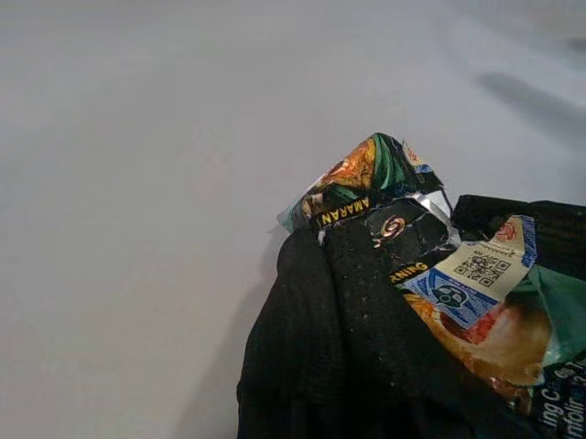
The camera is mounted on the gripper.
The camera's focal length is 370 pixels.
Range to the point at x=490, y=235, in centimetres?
11

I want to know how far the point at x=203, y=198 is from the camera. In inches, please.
6

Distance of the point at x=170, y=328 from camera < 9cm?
no

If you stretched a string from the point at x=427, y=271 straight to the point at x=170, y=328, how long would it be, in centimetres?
8

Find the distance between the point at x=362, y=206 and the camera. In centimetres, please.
11

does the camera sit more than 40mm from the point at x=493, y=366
yes

